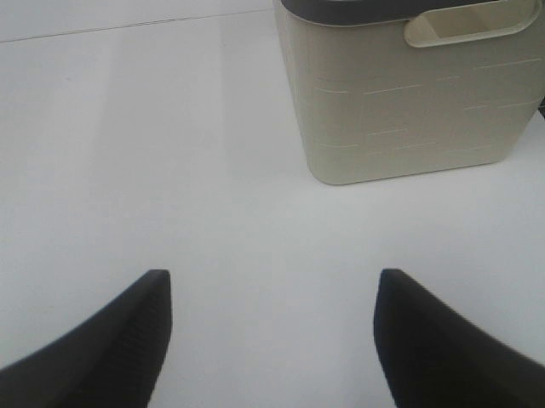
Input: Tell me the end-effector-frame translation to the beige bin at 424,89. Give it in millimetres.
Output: 124 mm to the right, 25 mm up and 239 mm forward
